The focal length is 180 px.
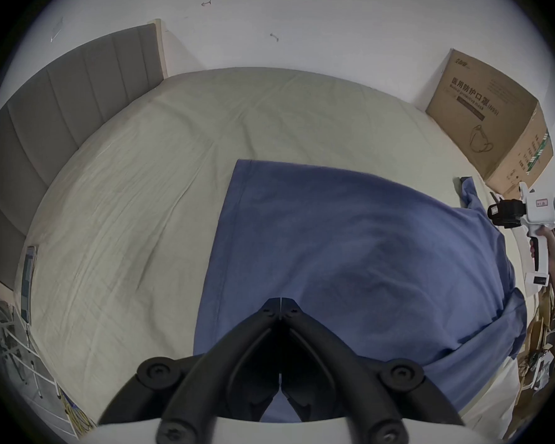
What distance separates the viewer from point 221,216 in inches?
7.28

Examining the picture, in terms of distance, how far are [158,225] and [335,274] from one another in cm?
19.7

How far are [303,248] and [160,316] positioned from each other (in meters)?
0.15

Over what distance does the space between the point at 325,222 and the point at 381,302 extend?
10.0 centimetres

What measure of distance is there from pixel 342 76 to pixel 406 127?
515 millimetres

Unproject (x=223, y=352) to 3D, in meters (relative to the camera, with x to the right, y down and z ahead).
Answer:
(-0.021, 0.051, 0.055)

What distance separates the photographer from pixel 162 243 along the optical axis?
16.5cm

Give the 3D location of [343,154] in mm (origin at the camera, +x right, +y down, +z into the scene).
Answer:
(107, -112, 267)

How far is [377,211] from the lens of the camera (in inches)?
7.67

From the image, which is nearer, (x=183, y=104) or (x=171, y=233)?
(x=171, y=233)

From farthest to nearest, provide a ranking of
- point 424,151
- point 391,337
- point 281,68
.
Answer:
point 281,68 > point 424,151 > point 391,337

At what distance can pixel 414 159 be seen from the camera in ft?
0.98

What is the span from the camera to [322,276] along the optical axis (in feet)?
0.51

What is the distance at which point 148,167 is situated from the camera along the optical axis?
22.4 centimetres

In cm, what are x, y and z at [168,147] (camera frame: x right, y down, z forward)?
(-18.8, -12.8, 25.2)

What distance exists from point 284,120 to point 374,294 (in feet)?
1.06

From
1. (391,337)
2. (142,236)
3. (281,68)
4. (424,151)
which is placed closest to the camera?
(391,337)

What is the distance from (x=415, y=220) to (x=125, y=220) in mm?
383

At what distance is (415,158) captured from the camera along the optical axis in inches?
11.90

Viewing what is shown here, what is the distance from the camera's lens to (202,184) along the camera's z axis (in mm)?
210

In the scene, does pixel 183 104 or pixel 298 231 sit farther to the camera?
pixel 183 104

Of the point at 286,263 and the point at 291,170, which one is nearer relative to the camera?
the point at 286,263

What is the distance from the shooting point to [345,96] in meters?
0.46
